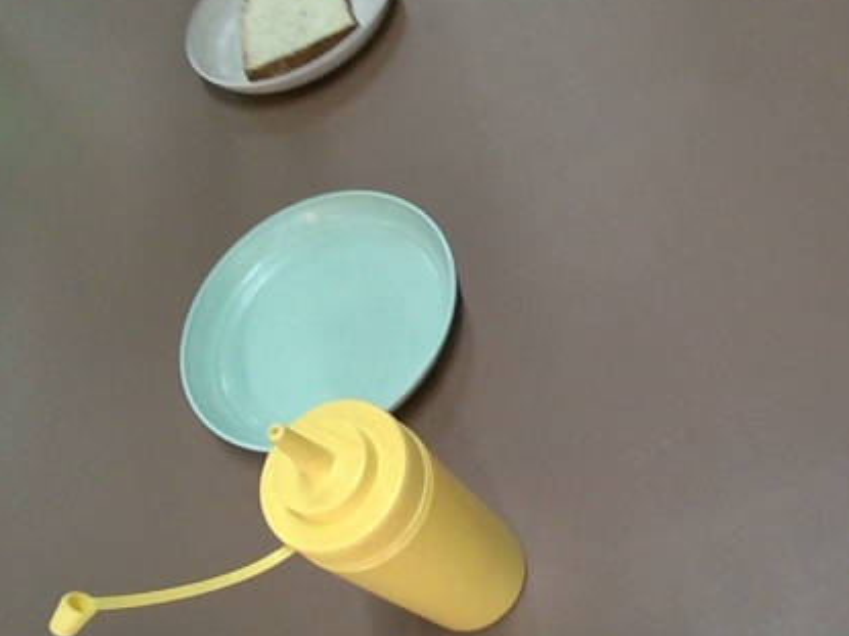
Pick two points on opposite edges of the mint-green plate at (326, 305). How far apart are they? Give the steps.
Actual size ~ 19.5 cm
Edge pixels: (181, 360), (453, 270)
Size in the image = sqrt((453 - 181)**2 + (360 - 270)**2) = 287 px
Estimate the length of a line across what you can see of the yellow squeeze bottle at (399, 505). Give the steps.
Actual size ~ 5.8 cm
Edge pixels: (351, 581), (430, 457)
Size in the image = sqrt((430 - 351)**2 + (581 - 457)**2) = 147 px
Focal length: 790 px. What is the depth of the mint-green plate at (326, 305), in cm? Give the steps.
Depth = focal length * actual size / size in the image = 790 * 19.5 / 287 = 53.7 cm
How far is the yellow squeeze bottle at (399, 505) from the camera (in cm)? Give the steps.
Depth = focal length * actual size / size in the image = 790 * 5.8 / 147 = 31.2 cm
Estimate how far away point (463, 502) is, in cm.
34.9
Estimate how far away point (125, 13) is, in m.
0.801
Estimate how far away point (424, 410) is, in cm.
49.5
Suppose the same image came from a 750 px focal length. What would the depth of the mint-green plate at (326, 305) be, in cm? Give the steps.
Depth = focal length * actual size / size in the image = 750 * 19.5 / 287 = 51.0 cm
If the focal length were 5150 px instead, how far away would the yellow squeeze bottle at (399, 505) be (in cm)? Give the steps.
Depth = focal length * actual size / size in the image = 5150 * 5.8 / 147 = 203.2 cm
